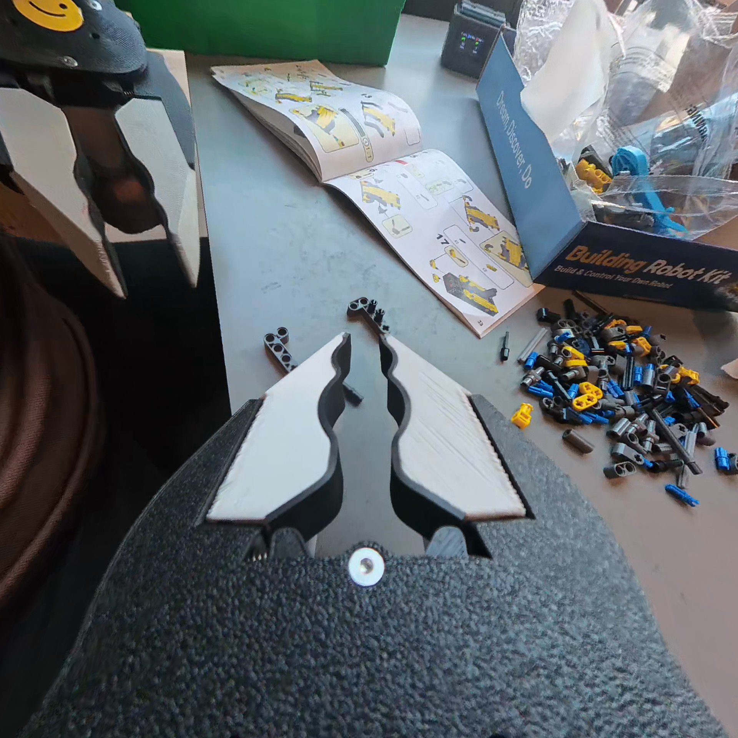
From the camera, how far is the point at (359, 43)? -> Roughly 355 millimetres.
Is the point at (351, 123) farther from the camera than the point at (44, 211), or is it the other way around? -> The point at (351, 123).
What is the direct line distance between the point at (714, 201) and the point at (669, 324)? -> Roughly 104 millimetres.
Say whether the point at (295, 677) sits closer to the lens than the point at (714, 201) does. -> Yes.
